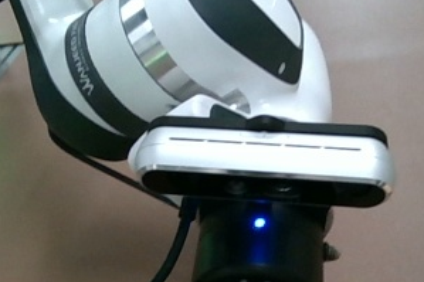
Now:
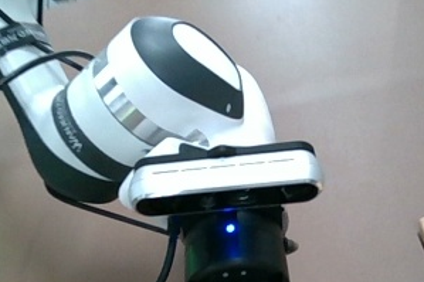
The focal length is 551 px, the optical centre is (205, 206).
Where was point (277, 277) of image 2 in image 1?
moved
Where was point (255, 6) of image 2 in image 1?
out of view
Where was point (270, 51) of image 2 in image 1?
out of view
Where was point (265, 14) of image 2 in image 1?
out of view
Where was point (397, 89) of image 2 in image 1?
out of view
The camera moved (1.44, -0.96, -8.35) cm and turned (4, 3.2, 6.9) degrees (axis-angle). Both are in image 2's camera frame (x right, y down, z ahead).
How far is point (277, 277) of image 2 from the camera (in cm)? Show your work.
Same point in image 1: it moved, so can't triangulate
Estimated depth: about 31.6 cm
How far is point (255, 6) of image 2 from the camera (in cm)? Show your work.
Same point in image 1: out of view, so can't triangulate
Estimated depth: about 106.2 cm
